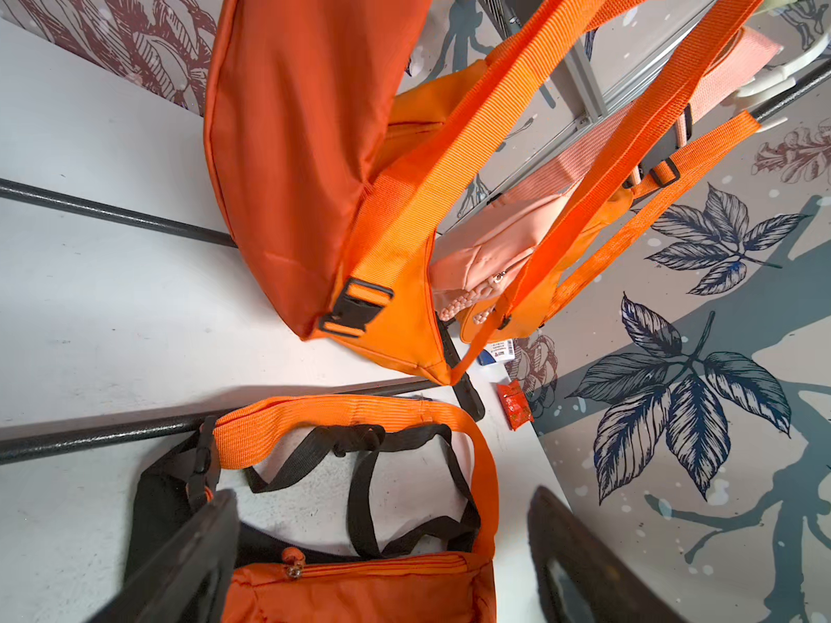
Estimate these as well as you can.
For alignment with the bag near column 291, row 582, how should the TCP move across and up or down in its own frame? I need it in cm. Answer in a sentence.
The alignment correction needed for the bag near column 291, row 582 in the gripper frame is 6.0 centimeters to the left and 17.6 centimeters down.
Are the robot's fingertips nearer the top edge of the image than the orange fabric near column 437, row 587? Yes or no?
Yes.
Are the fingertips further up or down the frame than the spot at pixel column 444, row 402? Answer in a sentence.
In the frame, the fingertips appear further down.
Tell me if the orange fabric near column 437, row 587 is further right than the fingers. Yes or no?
Yes
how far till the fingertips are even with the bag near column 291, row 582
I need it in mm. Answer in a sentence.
Along where the gripper points, the separation between its tips and the bag near column 291, row 582 is 70 millimeters.
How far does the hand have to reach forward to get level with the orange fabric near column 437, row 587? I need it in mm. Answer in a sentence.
Looking down the gripper's axis, the fingertips are behind the orange fabric near column 437, row 587 by 115 millimeters.
